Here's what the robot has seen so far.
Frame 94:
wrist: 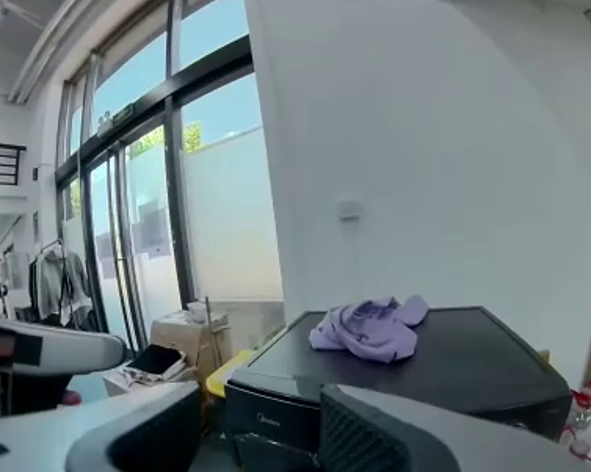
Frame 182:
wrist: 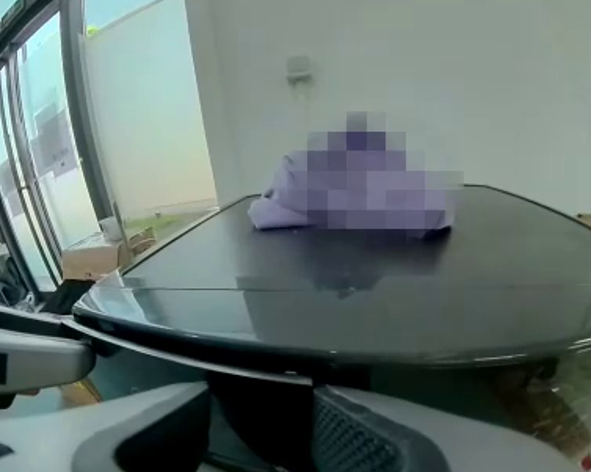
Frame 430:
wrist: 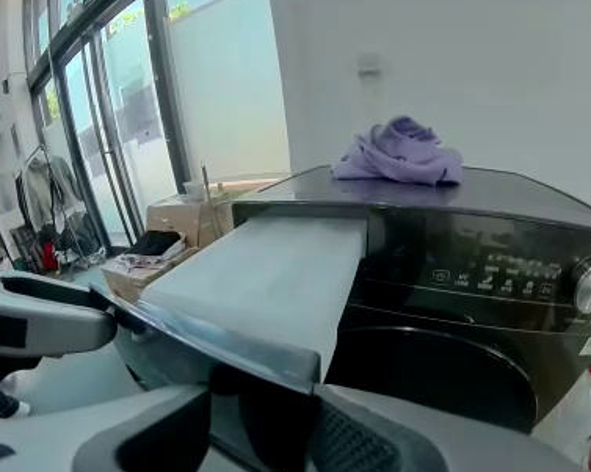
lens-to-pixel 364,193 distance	1.0 ft
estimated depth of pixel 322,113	3.2 ft
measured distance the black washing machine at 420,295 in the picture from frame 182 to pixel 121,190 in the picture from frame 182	5.3 ft
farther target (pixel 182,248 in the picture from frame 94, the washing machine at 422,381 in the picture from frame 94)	Pixel 182,248 in the picture from frame 94
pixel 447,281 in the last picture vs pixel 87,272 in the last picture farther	Pixel 87,272 in the last picture
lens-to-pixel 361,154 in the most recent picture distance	1.4 ft
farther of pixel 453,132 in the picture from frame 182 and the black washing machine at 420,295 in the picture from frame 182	Pixel 453,132 in the picture from frame 182
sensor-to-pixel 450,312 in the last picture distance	0.8 ft
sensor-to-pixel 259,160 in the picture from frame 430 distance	4.7 ft
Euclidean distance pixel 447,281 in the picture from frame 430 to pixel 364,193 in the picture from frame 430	0.5 ft
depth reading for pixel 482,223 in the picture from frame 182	0.7 ft
